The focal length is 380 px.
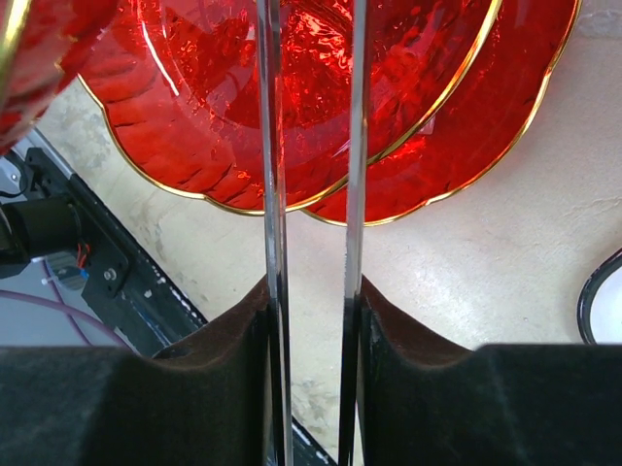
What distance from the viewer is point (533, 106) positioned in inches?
7.44

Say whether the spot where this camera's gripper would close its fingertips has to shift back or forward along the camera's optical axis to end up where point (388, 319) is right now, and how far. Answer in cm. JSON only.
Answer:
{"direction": "back", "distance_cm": 5.6}

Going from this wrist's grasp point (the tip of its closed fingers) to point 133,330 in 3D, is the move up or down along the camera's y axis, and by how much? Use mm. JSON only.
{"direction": "down", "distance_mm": 92}

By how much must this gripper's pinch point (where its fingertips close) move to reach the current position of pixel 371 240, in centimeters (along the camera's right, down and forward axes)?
(4.2, -1.4, 13.8)

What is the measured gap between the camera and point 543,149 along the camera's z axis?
0.736 feet

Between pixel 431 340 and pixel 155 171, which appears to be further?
pixel 155 171

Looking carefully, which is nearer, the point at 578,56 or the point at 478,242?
the point at 578,56

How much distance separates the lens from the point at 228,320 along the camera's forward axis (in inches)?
3.70

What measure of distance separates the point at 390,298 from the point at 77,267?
385 millimetres

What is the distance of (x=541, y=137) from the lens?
223mm

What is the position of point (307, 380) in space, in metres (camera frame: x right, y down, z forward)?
(-0.009, 0.130, 0.349)

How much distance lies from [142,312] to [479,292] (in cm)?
35.4

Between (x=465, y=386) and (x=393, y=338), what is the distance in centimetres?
4.1

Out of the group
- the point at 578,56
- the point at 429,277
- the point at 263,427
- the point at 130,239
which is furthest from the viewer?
the point at 130,239

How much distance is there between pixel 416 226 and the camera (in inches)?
10.62

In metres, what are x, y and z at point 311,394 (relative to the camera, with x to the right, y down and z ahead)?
(-0.005, 0.144, 0.350)

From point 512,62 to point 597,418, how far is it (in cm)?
22.4

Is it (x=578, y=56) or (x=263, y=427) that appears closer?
(x=263, y=427)

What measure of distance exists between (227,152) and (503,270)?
0.622 ft

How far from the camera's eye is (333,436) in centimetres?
35.0

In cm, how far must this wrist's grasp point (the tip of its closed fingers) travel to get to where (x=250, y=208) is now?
3.8

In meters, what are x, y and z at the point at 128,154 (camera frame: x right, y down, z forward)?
(-0.088, -0.039, 0.176)

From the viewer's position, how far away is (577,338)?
0.783 feet

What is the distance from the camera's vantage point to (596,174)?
0.215 m

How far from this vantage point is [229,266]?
360 millimetres

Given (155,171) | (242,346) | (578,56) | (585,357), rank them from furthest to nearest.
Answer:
1. (578,56)
2. (155,171)
3. (242,346)
4. (585,357)

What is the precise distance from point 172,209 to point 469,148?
0.921 feet
